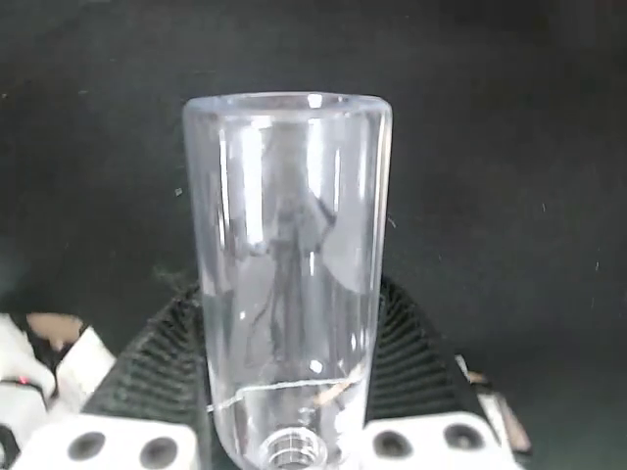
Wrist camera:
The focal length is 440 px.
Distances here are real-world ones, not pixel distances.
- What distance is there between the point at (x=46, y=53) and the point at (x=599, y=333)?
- about 300 mm
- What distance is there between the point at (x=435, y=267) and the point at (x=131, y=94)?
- about 164 mm
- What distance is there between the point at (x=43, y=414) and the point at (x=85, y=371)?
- about 29 mm
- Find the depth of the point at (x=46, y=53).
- about 189 mm
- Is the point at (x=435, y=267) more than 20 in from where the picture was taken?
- no
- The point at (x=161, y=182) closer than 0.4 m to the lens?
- yes
